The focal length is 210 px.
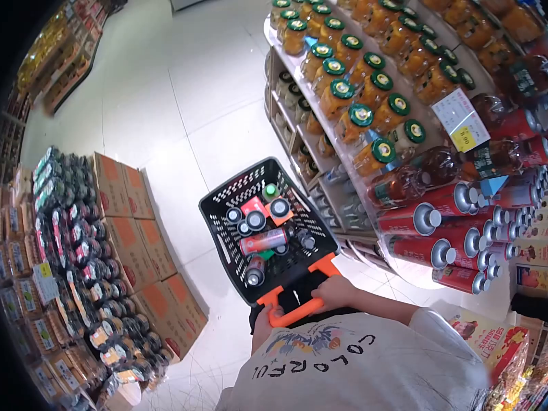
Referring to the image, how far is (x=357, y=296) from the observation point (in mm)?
411

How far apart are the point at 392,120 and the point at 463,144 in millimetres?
217

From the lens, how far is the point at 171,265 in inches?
48.74

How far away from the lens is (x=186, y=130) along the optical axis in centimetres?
143.0

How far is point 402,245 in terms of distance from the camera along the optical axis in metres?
0.516

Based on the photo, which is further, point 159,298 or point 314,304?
point 159,298

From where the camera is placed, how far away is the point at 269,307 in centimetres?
53.3

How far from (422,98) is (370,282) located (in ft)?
4.011

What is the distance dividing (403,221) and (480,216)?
0.272 metres

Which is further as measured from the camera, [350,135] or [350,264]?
[350,264]

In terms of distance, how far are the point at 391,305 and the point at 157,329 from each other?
3.128 ft

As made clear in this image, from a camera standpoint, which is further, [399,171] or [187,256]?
[187,256]

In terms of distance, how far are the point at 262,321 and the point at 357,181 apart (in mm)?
491

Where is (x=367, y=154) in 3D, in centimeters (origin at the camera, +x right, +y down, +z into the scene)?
(25.1, -14.1, 52.0)

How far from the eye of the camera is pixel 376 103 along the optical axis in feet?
1.636

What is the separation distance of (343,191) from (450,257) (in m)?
0.558

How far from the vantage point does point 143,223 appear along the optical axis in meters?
1.171

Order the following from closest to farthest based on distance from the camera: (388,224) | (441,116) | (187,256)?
(441,116), (388,224), (187,256)

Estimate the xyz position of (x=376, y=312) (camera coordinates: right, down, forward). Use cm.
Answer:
(21.5, 23.4, 37.3)

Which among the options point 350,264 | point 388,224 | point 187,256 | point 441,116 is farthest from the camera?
point 187,256

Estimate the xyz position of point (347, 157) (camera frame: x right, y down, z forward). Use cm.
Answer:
(21.6, -14.6, 59.3)

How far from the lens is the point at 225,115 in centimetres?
141.2

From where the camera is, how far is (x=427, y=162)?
0.422 m
